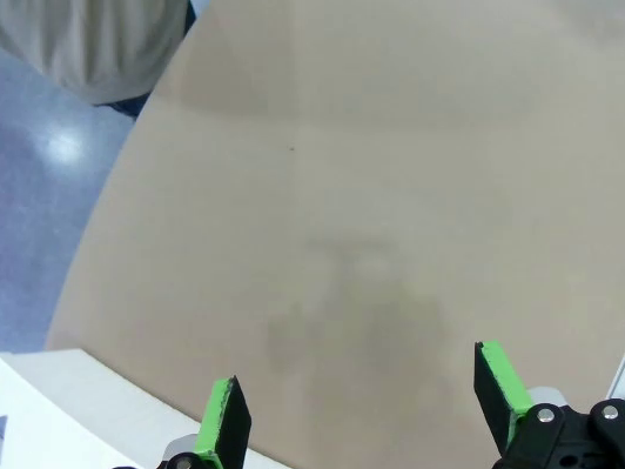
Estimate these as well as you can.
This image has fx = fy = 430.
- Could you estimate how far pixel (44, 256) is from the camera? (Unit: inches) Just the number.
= 59.9
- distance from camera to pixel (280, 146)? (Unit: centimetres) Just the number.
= 42.4
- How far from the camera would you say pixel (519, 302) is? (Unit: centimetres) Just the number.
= 38.4
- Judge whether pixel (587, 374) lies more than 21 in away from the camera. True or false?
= False.
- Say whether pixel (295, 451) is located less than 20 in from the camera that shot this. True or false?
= True.
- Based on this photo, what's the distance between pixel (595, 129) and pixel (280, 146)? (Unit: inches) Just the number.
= 13.7
